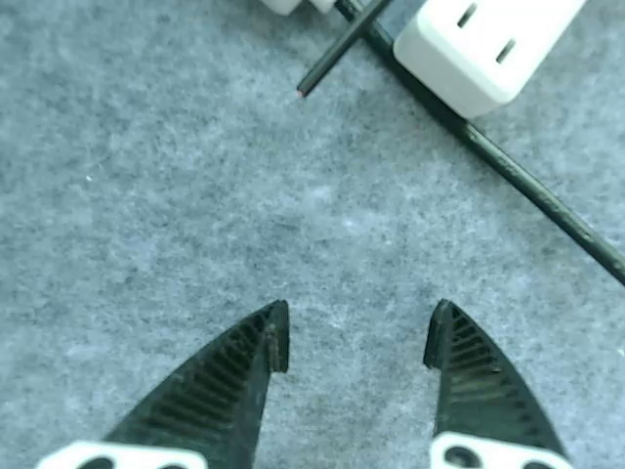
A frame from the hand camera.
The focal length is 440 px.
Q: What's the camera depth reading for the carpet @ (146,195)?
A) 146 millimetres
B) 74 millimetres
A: A
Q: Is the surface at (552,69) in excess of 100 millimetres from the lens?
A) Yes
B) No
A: A
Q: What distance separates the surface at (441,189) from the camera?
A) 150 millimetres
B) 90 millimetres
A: A
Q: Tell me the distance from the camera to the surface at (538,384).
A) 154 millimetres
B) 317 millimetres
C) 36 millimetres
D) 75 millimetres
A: A
